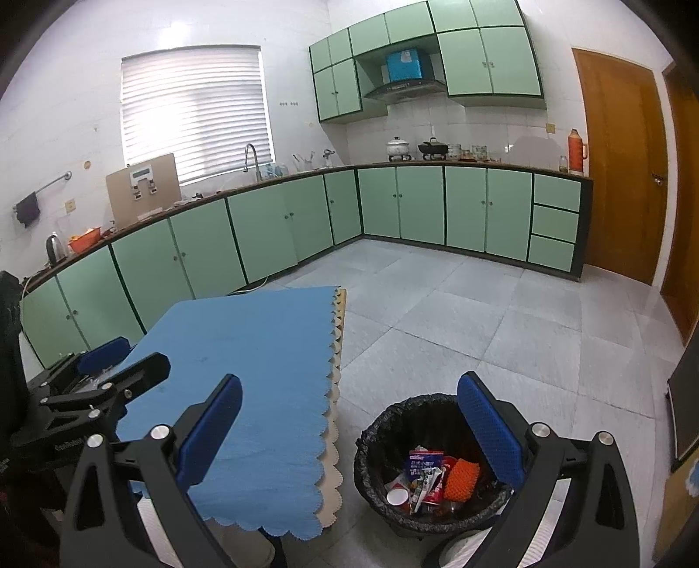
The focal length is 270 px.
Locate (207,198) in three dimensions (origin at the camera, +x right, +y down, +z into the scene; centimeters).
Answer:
(-97.0, -67.6, 155.6)

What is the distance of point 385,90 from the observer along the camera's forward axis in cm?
193.1

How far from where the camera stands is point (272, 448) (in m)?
0.31

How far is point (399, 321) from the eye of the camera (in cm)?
143.5

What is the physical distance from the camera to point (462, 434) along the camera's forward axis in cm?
57.2

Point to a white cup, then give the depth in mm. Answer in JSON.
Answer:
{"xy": [398, 496], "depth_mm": 496}

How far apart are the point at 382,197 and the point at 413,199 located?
0.35m

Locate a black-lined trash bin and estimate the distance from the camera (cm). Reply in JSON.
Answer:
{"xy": [371, 441], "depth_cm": 51.9}

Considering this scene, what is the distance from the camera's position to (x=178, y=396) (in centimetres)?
39.8

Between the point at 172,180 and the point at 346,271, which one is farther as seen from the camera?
the point at 346,271

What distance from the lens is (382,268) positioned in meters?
2.07

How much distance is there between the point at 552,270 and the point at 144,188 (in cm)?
304.0

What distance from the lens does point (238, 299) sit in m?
0.72

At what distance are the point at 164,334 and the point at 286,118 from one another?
263.3 centimetres

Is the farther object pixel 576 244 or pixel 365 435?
pixel 576 244

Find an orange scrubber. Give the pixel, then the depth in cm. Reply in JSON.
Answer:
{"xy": [463, 479], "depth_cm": 48.7}

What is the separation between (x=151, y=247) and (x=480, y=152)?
2.48m

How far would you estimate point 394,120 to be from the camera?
2474 mm

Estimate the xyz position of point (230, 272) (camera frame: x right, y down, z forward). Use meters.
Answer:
(-0.878, -0.188, 1.838)

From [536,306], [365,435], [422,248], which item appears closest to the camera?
[365,435]
